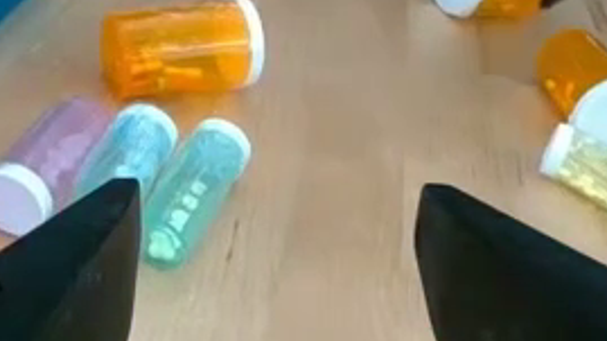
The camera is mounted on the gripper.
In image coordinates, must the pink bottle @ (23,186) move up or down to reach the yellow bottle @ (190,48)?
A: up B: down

A: up

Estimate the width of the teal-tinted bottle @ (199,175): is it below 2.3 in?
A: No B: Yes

B: Yes

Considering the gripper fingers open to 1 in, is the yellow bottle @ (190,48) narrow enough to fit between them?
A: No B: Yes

A: No

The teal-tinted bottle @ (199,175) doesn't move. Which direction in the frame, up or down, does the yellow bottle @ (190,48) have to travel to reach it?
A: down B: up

A: down

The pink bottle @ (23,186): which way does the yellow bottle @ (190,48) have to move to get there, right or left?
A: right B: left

B: left

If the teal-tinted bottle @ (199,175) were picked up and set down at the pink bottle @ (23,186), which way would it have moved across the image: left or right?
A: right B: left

B: left

